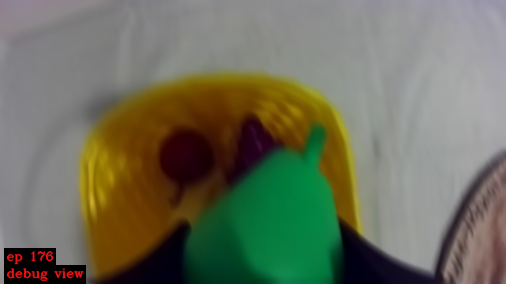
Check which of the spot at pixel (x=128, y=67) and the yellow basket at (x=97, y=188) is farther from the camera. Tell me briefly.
The farther one is the spot at pixel (x=128, y=67).
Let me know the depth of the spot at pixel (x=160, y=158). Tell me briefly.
Close to 10.5 in.
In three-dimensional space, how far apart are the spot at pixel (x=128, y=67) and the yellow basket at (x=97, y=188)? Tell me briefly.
approx 6.9 in
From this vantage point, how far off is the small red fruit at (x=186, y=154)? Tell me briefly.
10.5 in, roughly.
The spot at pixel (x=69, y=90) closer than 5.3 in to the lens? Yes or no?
no
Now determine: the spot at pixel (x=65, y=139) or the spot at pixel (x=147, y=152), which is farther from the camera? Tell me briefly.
My answer is the spot at pixel (x=65, y=139).
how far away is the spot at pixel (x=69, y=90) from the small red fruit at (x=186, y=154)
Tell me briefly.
Approximately 8.2 in.
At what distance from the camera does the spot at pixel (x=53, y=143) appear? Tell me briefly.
Depth: 12.6 in.
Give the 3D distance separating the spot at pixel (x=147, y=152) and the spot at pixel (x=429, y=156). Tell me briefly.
Best guess: 12.2 in.
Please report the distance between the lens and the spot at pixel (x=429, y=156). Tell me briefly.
That's 11.7 in.
